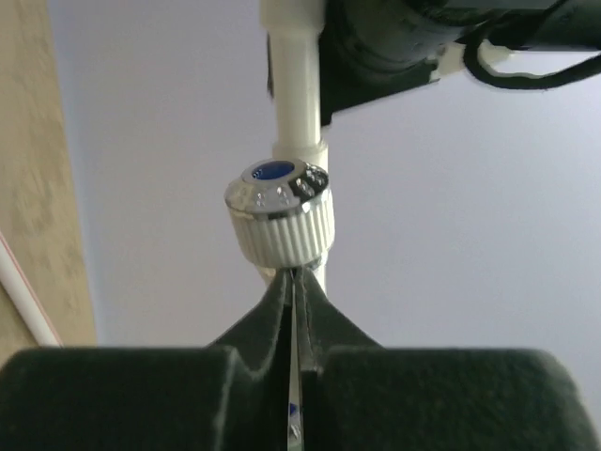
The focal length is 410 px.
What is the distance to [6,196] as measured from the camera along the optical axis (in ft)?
1.737

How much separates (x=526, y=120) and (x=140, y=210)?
0.712 meters

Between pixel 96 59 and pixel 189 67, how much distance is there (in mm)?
161

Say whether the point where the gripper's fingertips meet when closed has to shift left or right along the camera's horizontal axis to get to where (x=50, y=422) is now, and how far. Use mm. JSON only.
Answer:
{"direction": "left", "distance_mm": 17}

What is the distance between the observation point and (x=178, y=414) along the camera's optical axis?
0.031 metres

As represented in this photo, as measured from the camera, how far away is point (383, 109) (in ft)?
2.349

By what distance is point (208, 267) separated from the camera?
2.499ft

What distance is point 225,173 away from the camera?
0.741 meters

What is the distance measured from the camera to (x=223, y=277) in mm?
765

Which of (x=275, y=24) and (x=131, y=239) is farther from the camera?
(x=131, y=239)

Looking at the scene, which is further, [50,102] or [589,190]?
[589,190]

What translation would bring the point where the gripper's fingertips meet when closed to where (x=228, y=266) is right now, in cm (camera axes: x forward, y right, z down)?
(61.4, -13.3, 5.9)

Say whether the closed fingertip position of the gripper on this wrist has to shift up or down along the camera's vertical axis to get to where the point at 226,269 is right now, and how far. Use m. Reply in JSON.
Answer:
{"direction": "down", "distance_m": 0.064}

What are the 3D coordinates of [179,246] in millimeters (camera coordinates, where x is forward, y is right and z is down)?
(755, -224, 39)

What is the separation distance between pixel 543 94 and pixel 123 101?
2.426 ft

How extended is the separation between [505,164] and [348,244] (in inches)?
12.44

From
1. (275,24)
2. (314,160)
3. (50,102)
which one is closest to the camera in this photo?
(275,24)

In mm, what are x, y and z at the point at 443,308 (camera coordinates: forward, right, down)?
(769, 271, 158)

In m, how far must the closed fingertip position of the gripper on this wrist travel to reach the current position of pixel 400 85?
0.154

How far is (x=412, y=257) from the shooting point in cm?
75.4

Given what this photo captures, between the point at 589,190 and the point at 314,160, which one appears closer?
the point at 314,160

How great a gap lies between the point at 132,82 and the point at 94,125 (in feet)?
0.338

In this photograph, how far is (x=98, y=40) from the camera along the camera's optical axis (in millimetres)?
704

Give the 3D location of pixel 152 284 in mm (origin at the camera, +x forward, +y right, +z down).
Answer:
(762, -278, 110)

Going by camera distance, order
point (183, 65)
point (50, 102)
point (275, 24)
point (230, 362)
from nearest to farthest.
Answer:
1. point (230, 362)
2. point (275, 24)
3. point (50, 102)
4. point (183, 65)

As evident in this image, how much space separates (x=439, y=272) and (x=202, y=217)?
0.450 m

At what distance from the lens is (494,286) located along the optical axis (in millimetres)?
765
